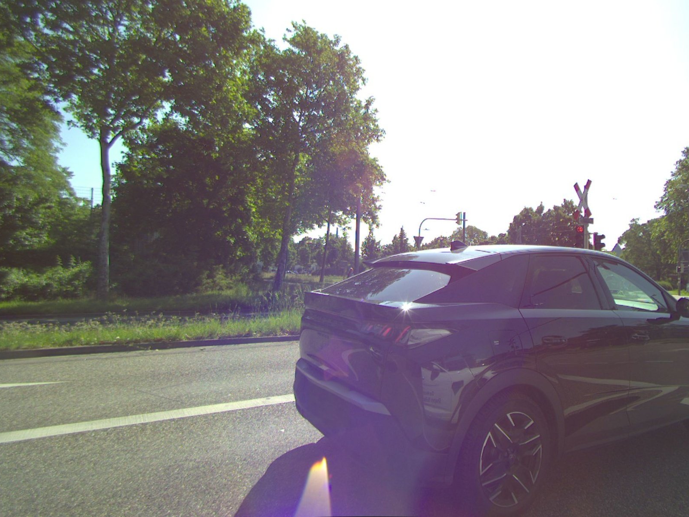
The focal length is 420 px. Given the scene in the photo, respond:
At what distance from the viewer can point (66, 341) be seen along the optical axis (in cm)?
710

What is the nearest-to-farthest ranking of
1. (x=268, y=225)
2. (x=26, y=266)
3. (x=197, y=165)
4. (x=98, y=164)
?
(x=98, y=164), (x=26, y=266), (x=197, y=165), (x=268, y=225)

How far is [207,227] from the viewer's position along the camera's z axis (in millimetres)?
26782

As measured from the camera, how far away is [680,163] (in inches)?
1877

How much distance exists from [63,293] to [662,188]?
63.6m

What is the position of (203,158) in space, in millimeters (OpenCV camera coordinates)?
(-8588, -5845, 26507)

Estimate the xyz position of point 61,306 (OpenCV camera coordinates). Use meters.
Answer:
(-8.98, 1.48, 14.06)

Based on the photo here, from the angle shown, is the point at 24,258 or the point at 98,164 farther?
the point at 24,258

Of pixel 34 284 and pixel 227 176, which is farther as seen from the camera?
pixel 227 176

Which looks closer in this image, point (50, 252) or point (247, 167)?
point (50, 252)

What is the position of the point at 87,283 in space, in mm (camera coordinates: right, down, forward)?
(-10704, 996, 18396)

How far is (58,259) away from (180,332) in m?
17.5

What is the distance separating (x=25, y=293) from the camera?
55.3ft

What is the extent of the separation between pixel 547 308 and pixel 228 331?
618 centimetres

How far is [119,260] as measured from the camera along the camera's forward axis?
2174 cm

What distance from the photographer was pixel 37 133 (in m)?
20.2

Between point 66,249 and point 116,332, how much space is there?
17.6 meters

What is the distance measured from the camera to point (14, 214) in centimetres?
1727

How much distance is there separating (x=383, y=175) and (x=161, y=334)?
20826 mm

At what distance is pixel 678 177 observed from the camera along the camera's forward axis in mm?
48105

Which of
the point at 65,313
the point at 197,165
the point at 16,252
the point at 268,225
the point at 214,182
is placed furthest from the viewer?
the point at 268,225

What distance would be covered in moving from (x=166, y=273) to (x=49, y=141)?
895cm

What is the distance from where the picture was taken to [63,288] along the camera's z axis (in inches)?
695
